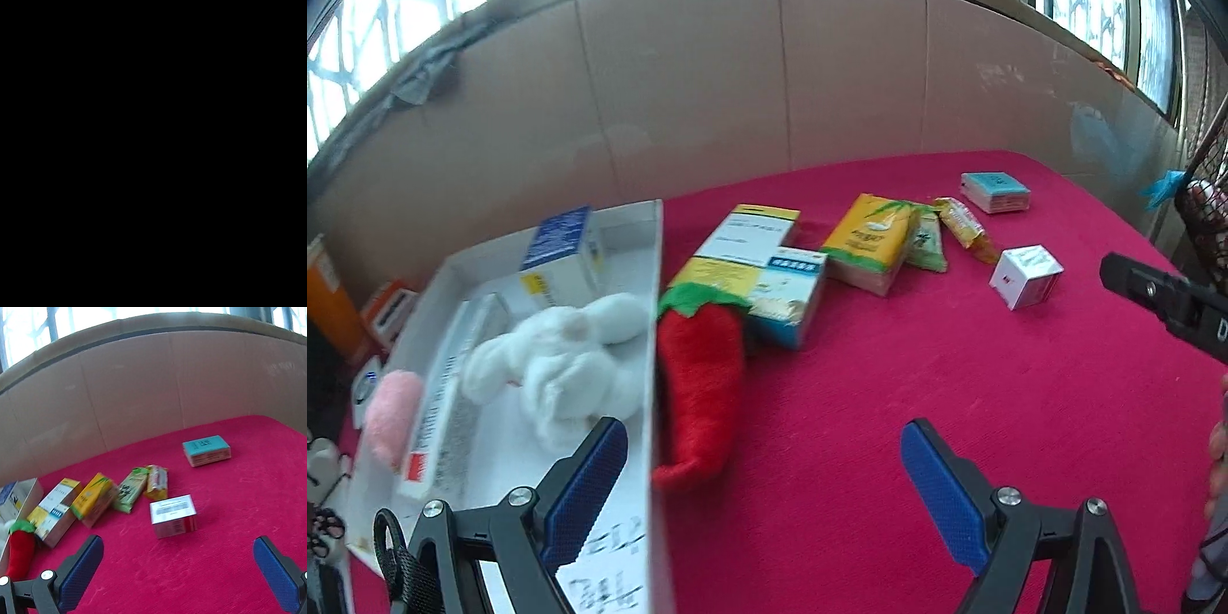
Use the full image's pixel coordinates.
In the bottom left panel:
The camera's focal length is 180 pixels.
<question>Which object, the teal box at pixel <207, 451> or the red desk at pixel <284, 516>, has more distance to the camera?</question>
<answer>The teal box.</answer>
